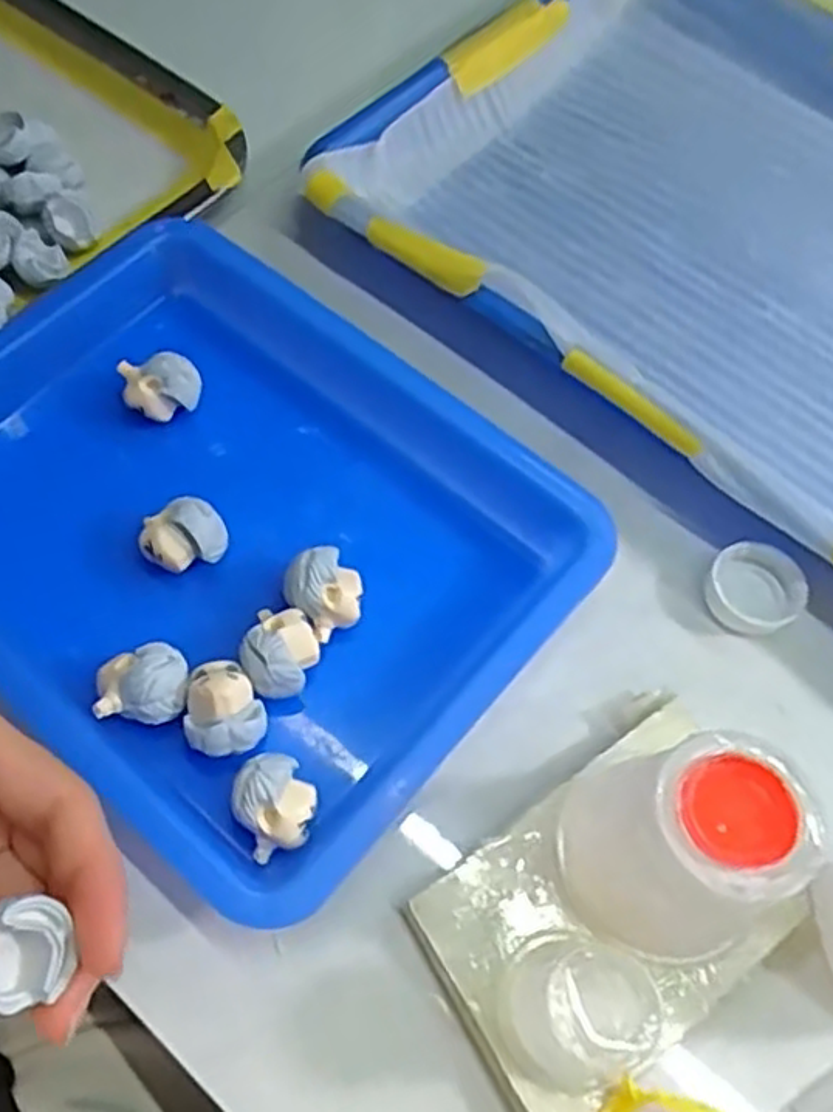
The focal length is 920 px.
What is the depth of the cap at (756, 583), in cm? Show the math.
Edge pixels: (702, 588), (808, 588)
Real size ≈ 3.6 cm
Size in pixels = 808 - 702 = 106 px
Depth = focal length * real size / size in pixels = 920 * 3.6 / 106 = 31.2 cm
